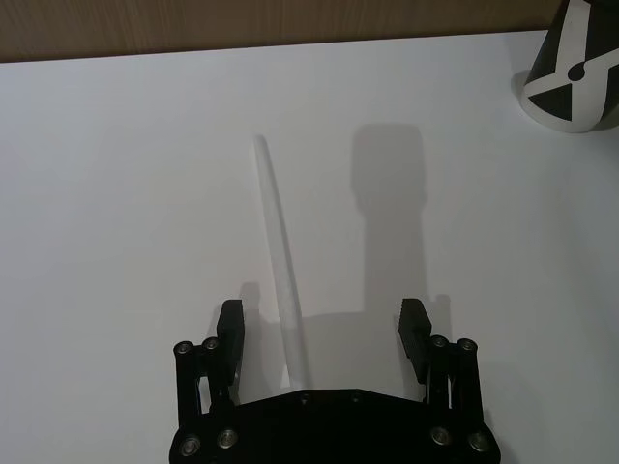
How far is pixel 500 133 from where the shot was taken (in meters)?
0.294

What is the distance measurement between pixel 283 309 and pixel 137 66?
24.1 centimetres

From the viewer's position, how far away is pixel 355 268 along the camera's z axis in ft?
0.683

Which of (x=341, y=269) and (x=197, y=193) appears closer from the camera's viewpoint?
(x=341, y=269)

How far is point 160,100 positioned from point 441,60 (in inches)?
10.11

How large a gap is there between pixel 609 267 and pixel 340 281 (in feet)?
0.531

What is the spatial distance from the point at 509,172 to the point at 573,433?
16.7 cm

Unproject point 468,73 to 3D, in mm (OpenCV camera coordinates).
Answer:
(147, -147, 347)

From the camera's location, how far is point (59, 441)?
0.495ft

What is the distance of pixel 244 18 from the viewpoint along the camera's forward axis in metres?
0.323

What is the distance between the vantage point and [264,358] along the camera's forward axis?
0.175 metres

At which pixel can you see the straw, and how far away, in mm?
(279, 260), 207 mm

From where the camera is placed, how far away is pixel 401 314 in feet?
0.580

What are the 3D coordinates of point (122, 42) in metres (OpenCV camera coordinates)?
(-0.151, -0.156, 0.306)

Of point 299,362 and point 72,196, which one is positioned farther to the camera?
point 72,196

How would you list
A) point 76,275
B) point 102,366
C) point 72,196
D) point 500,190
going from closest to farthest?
point 102,366 < point 76,275 < point 72,196 < point 500,190

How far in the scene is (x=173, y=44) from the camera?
320 mm

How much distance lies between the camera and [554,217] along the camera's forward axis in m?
0.244
